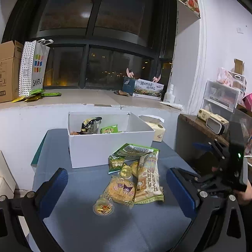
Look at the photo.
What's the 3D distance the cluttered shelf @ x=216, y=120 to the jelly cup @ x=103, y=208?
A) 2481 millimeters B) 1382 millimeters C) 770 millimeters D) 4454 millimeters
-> C
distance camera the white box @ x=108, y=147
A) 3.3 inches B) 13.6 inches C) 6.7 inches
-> B
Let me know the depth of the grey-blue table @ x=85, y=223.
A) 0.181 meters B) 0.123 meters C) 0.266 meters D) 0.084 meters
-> A
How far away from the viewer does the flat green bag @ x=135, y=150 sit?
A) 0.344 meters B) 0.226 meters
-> A
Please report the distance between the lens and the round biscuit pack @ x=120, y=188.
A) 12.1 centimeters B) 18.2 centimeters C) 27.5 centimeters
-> C
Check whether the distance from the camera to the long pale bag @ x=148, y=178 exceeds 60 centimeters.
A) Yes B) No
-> B
